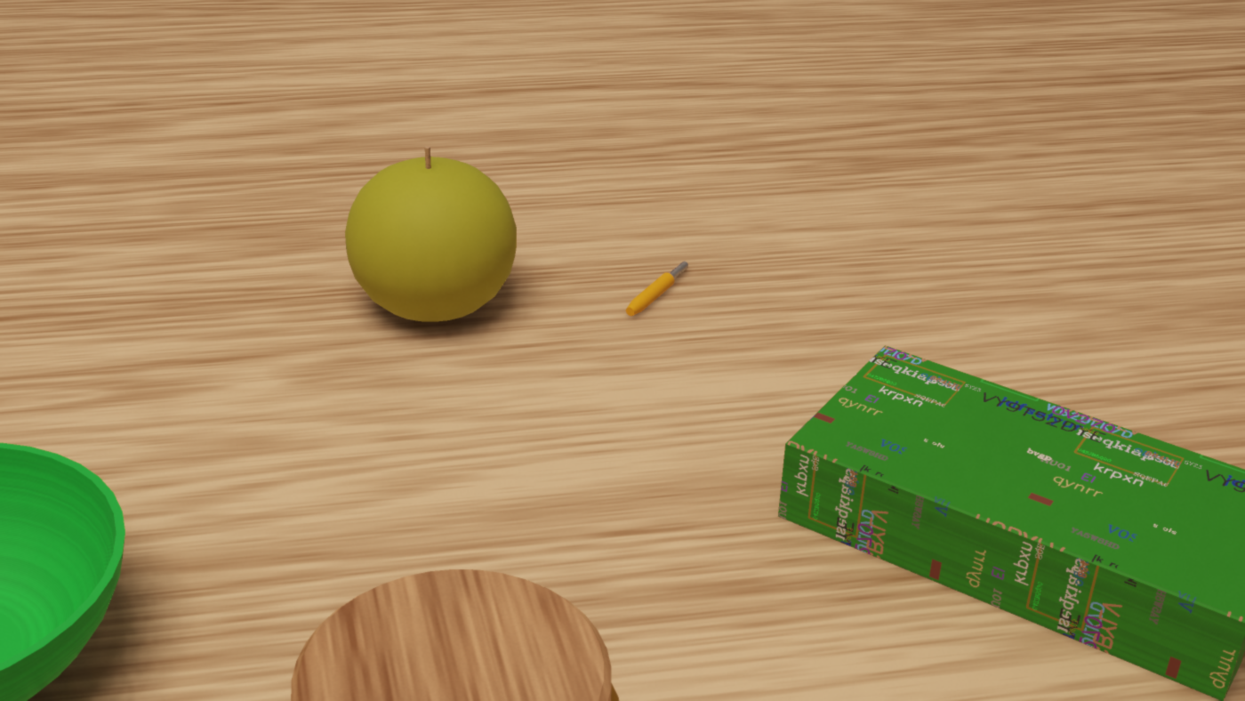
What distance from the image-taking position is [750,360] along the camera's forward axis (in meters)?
0.700

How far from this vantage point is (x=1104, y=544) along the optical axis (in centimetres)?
53.7

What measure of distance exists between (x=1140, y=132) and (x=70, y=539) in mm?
670

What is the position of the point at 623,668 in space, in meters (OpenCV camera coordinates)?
(0.000, 0.110, 0.531)

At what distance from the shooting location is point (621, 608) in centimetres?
55.7

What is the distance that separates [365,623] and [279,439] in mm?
252

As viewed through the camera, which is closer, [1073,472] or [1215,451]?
[1073,472]

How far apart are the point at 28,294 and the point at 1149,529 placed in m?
0.516

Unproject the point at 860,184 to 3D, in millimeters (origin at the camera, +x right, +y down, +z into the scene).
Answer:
(133, -93, 859)

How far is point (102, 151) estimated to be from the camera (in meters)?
0.869

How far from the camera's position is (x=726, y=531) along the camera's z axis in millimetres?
596

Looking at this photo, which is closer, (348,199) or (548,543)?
(548,543)

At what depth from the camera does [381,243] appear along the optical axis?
0.679m

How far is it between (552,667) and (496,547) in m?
0.197

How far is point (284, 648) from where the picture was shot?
1.753 feet

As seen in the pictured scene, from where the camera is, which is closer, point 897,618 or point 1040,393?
point 897,618

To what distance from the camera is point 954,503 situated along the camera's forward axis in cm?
55.4
